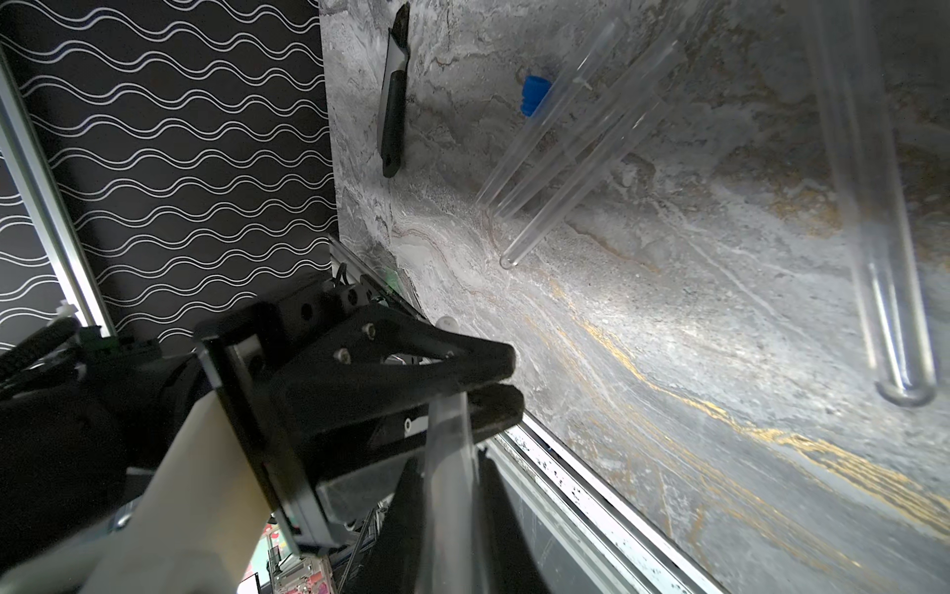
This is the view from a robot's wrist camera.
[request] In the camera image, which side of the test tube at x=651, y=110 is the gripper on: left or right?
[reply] left
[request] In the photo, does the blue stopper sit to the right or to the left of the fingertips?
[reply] right
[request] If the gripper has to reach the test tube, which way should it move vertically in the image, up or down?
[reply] up
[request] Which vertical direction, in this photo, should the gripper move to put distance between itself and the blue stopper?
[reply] down
